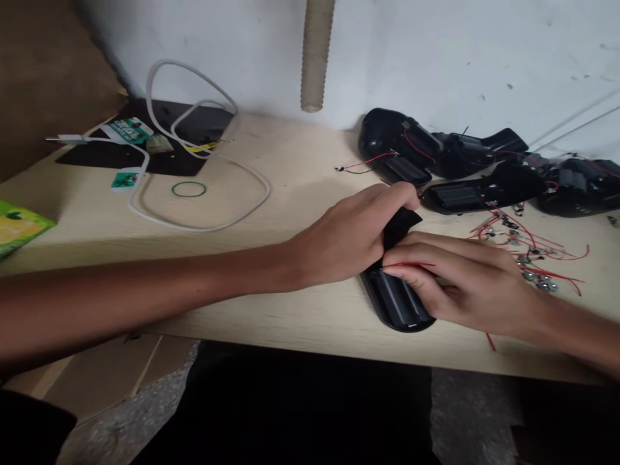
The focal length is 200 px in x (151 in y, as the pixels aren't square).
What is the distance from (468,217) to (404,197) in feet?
0.58

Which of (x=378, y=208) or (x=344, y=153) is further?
(x=344, y=153)

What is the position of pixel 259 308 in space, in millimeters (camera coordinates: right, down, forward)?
(-41, 81, 165)

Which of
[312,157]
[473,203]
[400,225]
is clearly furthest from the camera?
[312,157]

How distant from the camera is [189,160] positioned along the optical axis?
25.6cm

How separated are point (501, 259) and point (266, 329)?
17.1 centimetres

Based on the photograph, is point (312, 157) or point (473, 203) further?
point (312, 157)

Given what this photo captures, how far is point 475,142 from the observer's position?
299 millimetres

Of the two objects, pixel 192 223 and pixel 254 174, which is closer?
pixel 192 223

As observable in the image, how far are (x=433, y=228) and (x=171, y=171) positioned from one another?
324mm

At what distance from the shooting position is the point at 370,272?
0.17 m

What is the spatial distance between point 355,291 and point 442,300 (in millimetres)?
68

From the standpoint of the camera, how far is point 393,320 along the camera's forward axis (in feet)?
0.51

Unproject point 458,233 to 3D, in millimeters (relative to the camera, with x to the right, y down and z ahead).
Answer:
(179, 1, 240)

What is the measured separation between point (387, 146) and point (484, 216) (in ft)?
0.60

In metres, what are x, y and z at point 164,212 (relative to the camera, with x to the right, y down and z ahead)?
(-0.147, -0.028, 0.209)

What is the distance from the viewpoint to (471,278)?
4.37 inches

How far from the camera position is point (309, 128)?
330 mm

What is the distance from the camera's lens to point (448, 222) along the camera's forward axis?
248 millimetres

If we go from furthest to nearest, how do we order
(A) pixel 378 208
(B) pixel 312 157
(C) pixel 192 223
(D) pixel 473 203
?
(B) pixel 312 157 > (D) pixel 473 203 > (C) pixel 192 223 > (A) pixel 378 208

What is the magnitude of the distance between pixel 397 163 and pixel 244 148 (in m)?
0.21

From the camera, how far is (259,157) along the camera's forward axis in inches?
10.85

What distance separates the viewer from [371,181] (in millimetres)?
274
